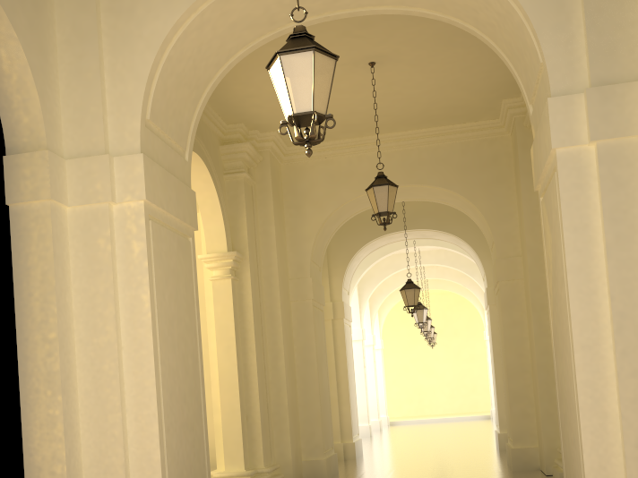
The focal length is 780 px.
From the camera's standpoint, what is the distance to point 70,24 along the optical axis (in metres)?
7.54

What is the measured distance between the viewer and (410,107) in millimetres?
14320

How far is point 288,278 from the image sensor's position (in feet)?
50.9

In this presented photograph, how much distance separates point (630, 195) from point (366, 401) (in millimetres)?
22738

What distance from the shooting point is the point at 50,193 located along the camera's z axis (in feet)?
22.6

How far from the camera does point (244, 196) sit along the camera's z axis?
46.6 feet

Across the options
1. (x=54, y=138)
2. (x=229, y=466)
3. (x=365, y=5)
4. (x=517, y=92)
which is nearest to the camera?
(x=54, y=138)

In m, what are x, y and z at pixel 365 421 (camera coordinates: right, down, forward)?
(1.69, 6.64, 28.10)

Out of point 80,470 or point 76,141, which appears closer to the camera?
point 80,470

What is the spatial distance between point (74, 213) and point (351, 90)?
7.04 meters

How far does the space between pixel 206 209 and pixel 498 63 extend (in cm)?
524

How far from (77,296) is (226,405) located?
6.61 m

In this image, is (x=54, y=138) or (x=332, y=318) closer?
(x=54, y=138)

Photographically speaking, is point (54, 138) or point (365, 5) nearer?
point (54, 138)

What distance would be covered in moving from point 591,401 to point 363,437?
2247 cm

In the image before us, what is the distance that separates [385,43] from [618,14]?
531 cm

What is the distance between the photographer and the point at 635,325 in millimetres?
6210

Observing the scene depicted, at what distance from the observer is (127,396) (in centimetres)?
692

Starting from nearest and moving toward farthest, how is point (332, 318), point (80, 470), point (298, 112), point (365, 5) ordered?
point (298, 112), point (80, 470), point (365, 5), point (332, 318)

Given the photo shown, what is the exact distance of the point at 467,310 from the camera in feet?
135

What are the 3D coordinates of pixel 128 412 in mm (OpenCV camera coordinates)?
(-1717, 1551, 6895)

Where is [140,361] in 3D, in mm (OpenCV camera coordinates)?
(-1611, 1095, 6963)

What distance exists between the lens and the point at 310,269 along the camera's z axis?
15.6m
